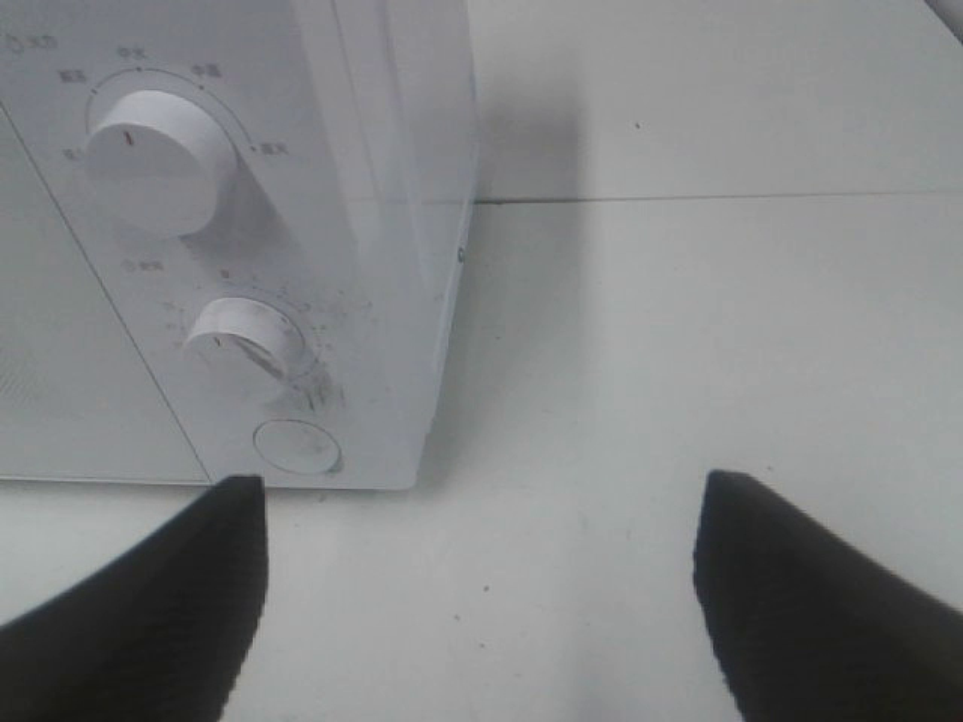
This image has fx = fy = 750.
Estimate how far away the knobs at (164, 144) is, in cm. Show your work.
Actual size ≈ 3.9 cm
Opposite edges: (131, 223), (184, 100)
Size in pixels = √((184 - 131)² + (223 - 100)²) = 134 px
Distance from the camera = focal length · actual size / size in pixels = 750 · 3.9 / 134 = 21.8 cm
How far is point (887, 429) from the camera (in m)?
0.350
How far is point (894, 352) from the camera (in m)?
0.385
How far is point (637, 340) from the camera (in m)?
0.407
